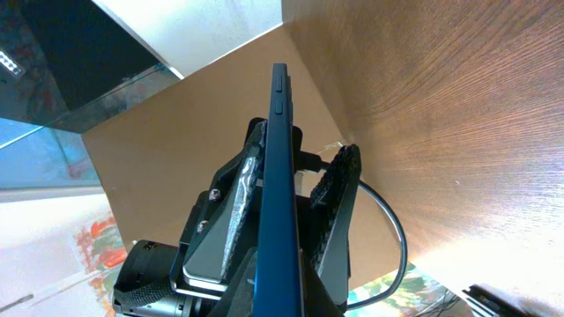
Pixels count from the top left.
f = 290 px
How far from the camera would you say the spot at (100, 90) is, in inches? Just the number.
43.5
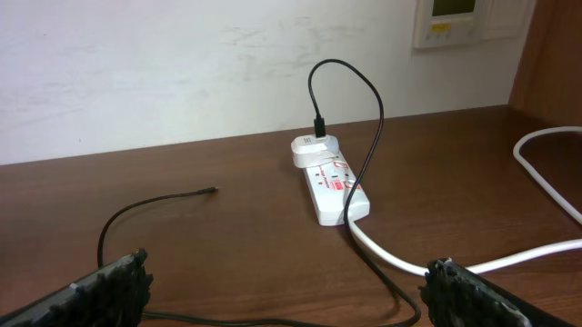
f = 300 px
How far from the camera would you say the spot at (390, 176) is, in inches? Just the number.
17.5
